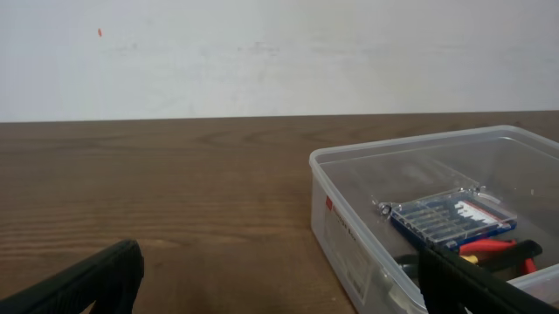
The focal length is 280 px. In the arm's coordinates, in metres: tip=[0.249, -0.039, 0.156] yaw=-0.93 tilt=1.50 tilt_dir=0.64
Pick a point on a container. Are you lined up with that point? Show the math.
Container: at (495, 160)
Where the gripper would land if it went straight down: below the picture
Offset right in the picture ≈ 0.311 m
Offset up in the picture ≈ 0.282 m
Picture right, in the arm's axes = (cos(yaw), sin(yaw)) = (cos(-0.93), sin(-0.93)) = (0.598, -0.802)
Picture up, in the arm's axes = (-sin(yaw), cos(yaw)) = (0.802, 0.598)
Move = offset right × picture right + offset up × picture up = 0.311 × (0.598, -0.802) + 0.282 × (0.802, 0.598) = (0.412, -0.081) m
New position = tip + move = (0.249, -0.039) + (0.412, -0.081) = (0.661, -0.120) m
Length of the move = √(0.412² + (-0.081)²) = 0.420 m
Lined up (within 0.02 m)? 0.420 ≥ 0.02, so no
